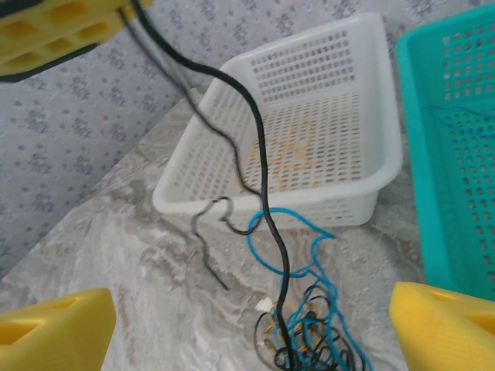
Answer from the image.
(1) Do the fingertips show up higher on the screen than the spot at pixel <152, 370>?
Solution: yes
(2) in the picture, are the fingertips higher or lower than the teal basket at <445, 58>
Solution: lower
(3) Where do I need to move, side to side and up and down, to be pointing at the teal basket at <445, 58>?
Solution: 9 inches to the right / 2 inches up
